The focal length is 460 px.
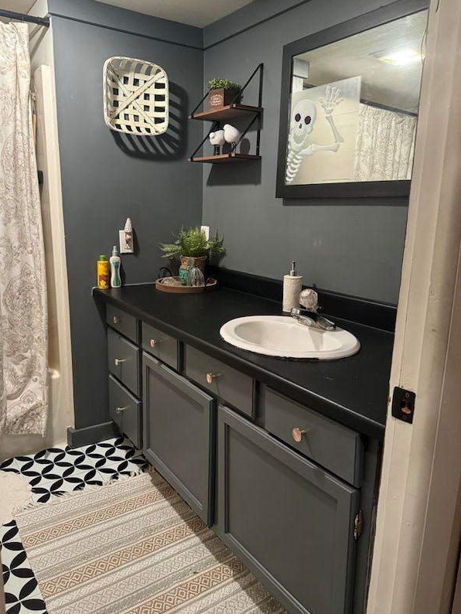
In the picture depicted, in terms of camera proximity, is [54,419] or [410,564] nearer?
[410,564]

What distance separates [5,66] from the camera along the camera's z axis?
6.70 feet

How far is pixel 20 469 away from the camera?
225 cm

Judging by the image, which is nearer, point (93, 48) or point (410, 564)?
point (410, 564)

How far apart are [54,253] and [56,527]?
1236 mm

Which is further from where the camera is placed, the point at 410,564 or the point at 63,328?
the point at 63,328

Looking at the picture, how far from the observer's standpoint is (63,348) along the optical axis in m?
2.37

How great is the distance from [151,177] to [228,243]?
534 millimetres

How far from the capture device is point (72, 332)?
7.64 feet

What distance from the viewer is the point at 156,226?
2.47 m

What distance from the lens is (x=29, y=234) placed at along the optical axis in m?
2.21

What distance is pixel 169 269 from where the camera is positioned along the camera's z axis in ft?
8.40

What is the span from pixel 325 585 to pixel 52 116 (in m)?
2.14

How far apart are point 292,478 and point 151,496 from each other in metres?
1.03

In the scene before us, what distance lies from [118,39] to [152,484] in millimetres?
2112

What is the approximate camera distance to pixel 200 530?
73.5 inches

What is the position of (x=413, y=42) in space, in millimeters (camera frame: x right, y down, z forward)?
(578, -834, 1464)

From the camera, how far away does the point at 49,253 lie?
2.37 meters

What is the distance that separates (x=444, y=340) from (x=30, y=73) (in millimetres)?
2292

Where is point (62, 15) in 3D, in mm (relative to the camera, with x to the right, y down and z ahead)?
(-750, -1298, 2046)

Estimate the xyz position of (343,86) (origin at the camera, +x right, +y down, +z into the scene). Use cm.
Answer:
(41, -80, 168)
